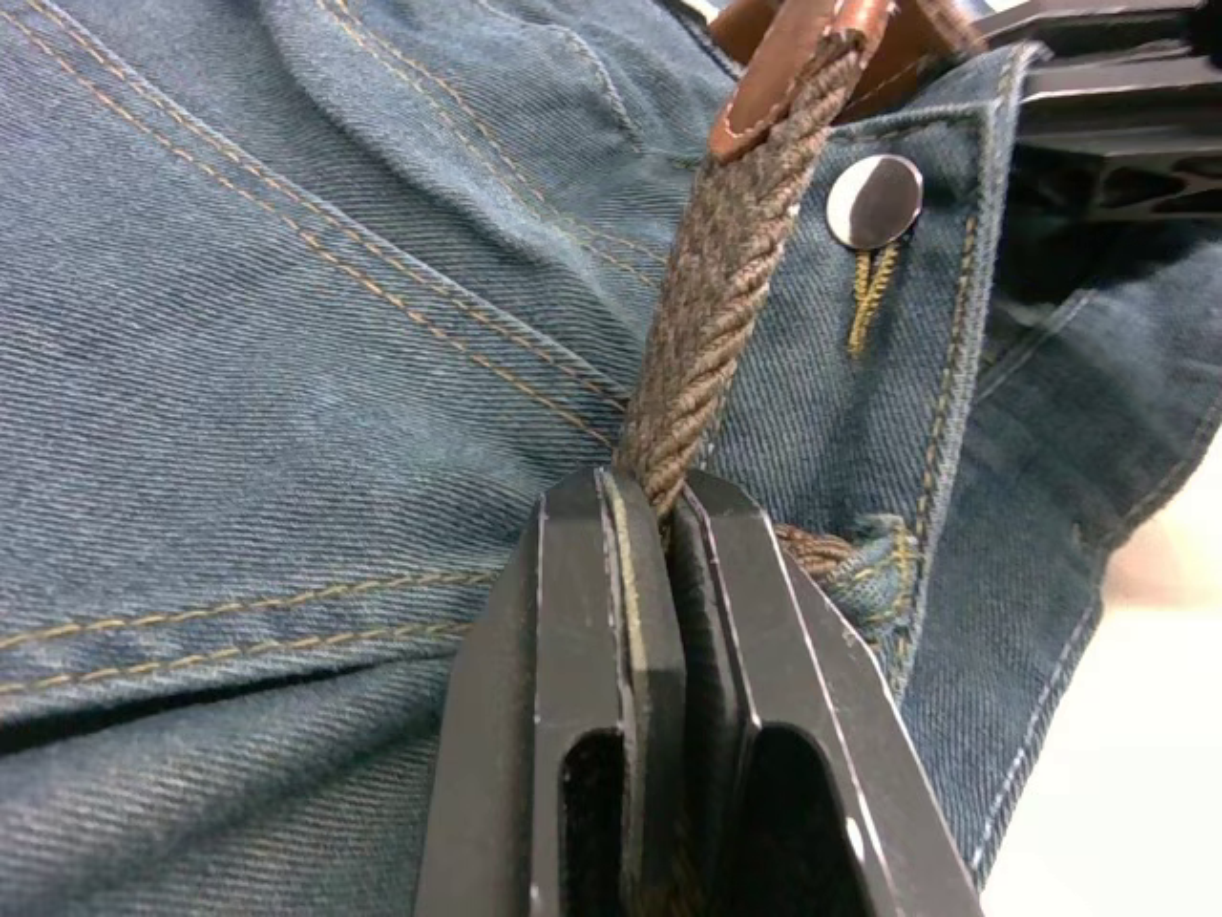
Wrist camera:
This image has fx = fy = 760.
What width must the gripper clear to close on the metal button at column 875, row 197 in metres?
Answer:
0.016 m.
